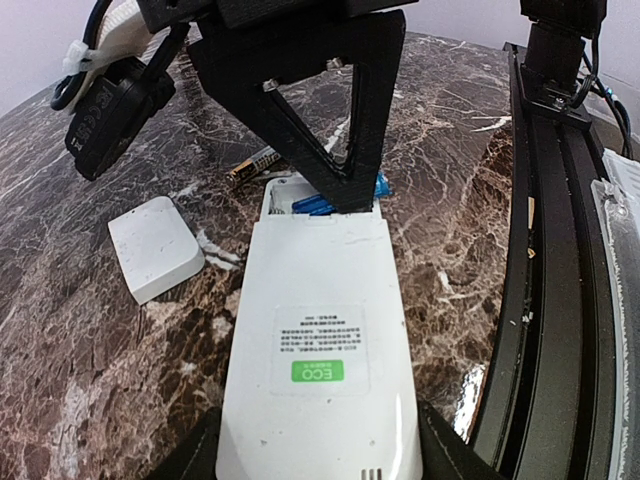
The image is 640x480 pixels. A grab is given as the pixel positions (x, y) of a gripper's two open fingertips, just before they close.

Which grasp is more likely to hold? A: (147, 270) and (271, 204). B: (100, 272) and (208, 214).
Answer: B

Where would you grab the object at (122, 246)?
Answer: [[104, 276], [208, 220]]

